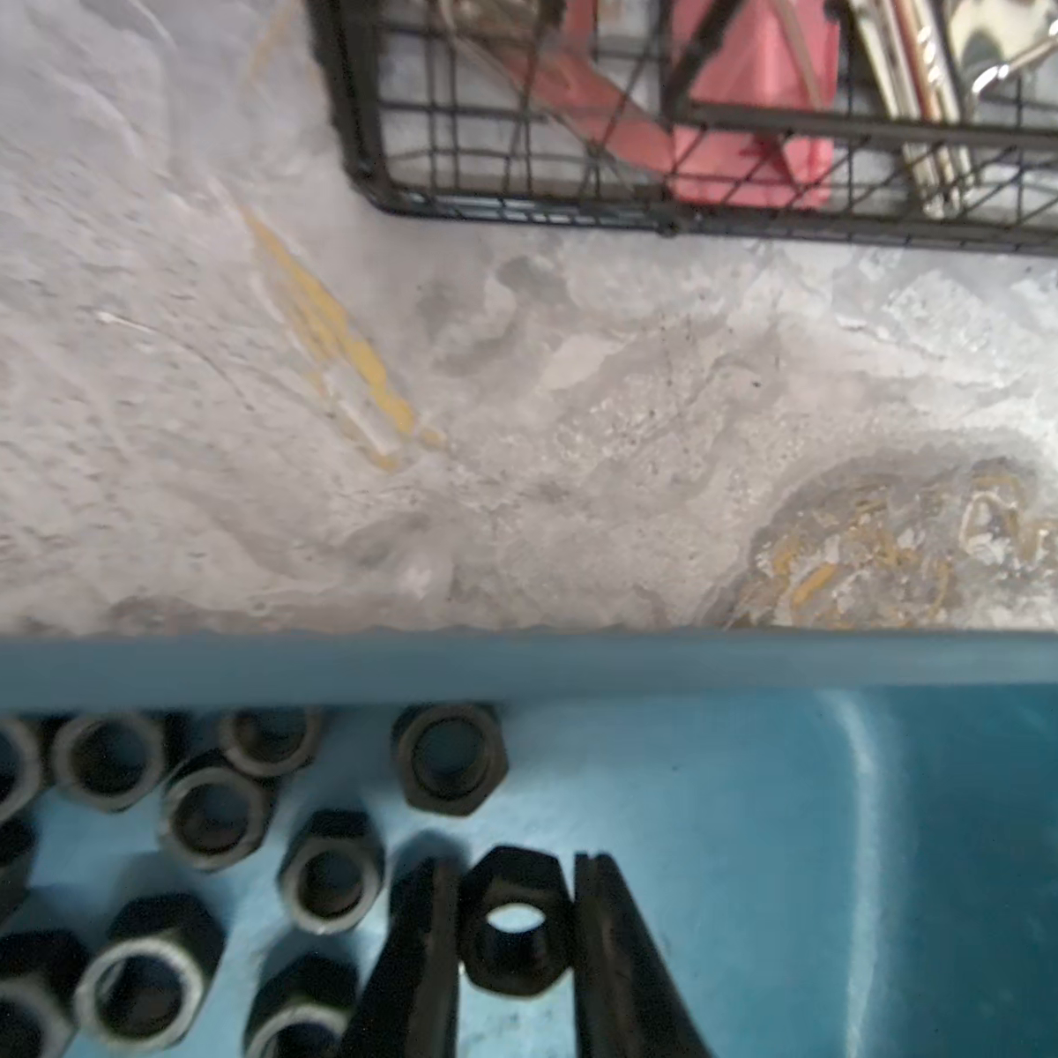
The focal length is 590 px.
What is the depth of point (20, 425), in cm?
10.6
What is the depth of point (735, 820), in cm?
13.2
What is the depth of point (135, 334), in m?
0.109
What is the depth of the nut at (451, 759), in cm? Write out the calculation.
Actual size ~ 2.0 cm
Edge pixels: (395, 766), (506, 754)
Size in pixels = sqrt((506 - 395)**2 + (766 - 754)**2) = 112 px
Depth = focal length * actual size / size in pixels = 590 * 2.0 / 112 = 10.5 cm
